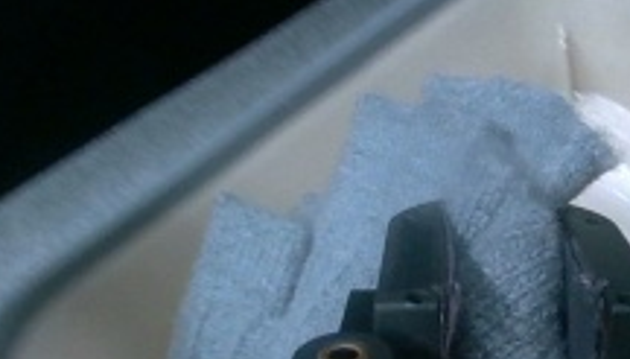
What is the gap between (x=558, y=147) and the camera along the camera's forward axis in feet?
0.34

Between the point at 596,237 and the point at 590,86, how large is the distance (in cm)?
21.4

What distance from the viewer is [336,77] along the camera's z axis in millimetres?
237

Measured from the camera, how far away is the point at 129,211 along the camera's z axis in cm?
23.3

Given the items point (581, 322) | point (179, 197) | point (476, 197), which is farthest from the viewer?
point (179, 197)

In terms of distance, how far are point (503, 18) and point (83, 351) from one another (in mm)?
203

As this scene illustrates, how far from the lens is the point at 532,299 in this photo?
8.8cm

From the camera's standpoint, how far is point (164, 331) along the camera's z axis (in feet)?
0.84

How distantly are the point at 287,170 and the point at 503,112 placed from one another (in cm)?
14.1

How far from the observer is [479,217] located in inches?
3.76

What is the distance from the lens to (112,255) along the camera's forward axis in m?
0.23

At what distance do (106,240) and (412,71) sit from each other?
12.6cm

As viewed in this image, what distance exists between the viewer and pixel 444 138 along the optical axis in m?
0.11

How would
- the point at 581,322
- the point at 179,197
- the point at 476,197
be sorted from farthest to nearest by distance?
1. the point at 179,197
2. the point at 476,197
3. the point at 581,322

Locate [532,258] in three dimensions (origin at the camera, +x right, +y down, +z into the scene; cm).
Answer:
(3.2, 1.2, 9.1)

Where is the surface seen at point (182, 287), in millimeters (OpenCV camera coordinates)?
(-49, 41, 250)

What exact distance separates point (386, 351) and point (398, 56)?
0.19 m

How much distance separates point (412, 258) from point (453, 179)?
2.4 cm

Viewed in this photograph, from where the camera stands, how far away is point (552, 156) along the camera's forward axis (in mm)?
102

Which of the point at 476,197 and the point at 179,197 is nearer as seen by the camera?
the point at 476,197

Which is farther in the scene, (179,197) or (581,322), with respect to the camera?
(179,197)

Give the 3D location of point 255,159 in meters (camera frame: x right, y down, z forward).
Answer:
(-0.020, -0.007, 0.238)

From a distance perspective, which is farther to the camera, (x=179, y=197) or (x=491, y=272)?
(x=179, y=197)
